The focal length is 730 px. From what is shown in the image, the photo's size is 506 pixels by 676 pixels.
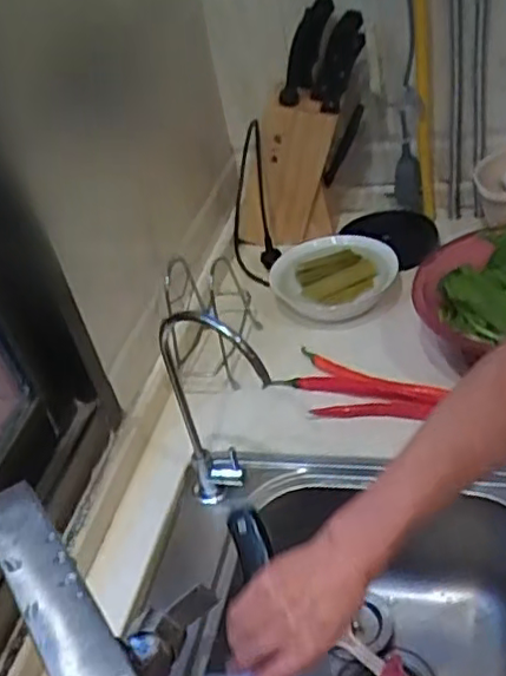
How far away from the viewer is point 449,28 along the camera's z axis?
101.9cm

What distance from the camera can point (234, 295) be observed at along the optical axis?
3.470ft

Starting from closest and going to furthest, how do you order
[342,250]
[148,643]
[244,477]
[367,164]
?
[148,643] < [244,477] < [342,250] < [367,164]

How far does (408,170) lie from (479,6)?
0.811ft

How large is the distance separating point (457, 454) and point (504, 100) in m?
0.762

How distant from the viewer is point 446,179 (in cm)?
116.4

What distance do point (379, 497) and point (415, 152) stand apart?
74.5 centimetres

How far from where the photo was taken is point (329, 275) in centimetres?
102.4

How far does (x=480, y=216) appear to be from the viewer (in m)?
1.181

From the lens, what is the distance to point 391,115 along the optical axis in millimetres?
1110

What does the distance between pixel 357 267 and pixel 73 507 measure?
512mm

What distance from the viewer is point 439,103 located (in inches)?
42.84

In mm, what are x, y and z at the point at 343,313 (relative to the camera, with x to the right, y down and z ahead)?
(123, -33, 983)

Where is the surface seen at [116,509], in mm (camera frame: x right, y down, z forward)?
(-149, 187, 792)

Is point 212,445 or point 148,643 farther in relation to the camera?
point 212,445

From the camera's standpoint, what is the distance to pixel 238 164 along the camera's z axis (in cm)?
123.7

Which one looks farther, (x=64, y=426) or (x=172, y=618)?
(x=64, y=426)

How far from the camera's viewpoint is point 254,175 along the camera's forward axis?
1.166 metres

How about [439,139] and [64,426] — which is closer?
[64,426]

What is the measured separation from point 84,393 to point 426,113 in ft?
2.117

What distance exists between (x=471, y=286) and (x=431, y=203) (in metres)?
0.346

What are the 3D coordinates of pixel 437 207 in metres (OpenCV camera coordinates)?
(0.294, -0.208, 1.171)

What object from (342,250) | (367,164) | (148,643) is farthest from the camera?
(367,164)
